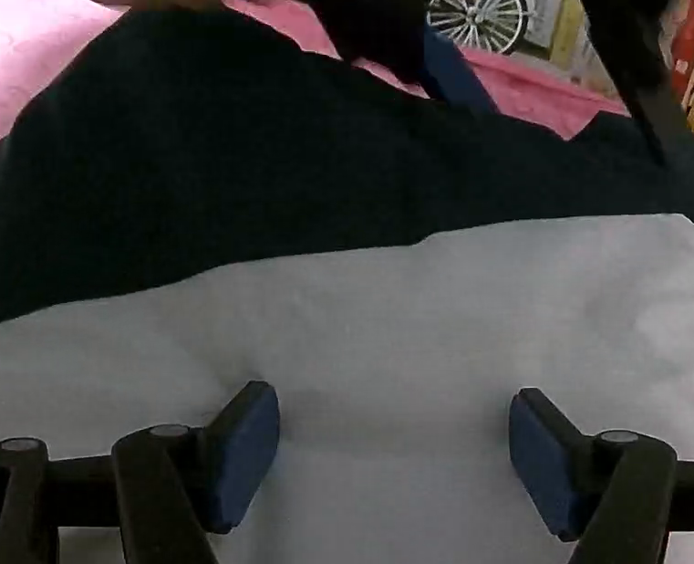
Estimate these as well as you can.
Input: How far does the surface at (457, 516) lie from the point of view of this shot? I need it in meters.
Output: It's roughly 0.127 m from the lens.
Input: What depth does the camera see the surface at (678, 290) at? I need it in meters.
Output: I'd estimate 0.163 m.
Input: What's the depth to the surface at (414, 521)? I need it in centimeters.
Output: Around 12.7 cm.
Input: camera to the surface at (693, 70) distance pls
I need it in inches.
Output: Maybe 12.9 in.
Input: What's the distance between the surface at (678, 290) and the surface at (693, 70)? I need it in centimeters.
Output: About 22.7 cm, straight-line.
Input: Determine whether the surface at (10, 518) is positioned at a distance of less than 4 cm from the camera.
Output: No
